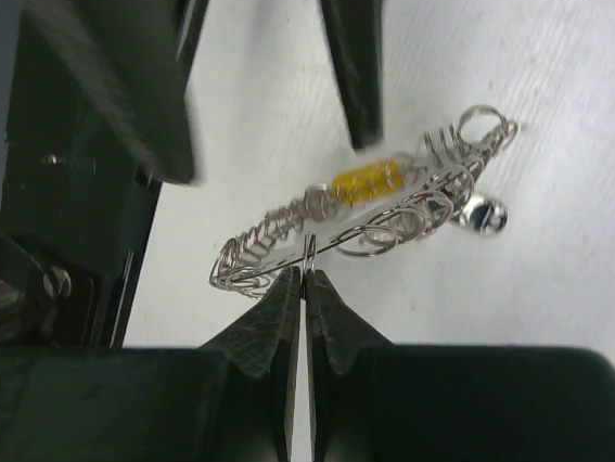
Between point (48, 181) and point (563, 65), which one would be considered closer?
point (563, 65)

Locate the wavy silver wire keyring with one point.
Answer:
[367,210]

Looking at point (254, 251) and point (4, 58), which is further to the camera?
point (4, 58)

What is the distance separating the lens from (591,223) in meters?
0.247

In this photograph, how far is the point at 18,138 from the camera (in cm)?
36.1

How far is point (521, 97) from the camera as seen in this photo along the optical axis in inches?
9.66

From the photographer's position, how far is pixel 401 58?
0.261 meters

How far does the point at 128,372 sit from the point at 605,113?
0.282 m

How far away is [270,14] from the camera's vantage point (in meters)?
0.280

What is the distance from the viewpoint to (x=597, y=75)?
23.2cm

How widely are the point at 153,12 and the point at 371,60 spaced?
0.153 feet

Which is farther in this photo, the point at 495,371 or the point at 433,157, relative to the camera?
the point at 433,157

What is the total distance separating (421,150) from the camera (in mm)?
268

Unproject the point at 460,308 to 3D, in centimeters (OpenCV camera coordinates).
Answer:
(10.0, 5.1, 27.9)

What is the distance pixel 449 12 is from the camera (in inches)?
9.77

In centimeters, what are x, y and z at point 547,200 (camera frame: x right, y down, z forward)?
(14.3, -1.8, 25.2)

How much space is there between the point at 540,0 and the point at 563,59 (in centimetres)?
3.5

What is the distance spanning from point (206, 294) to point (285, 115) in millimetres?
150
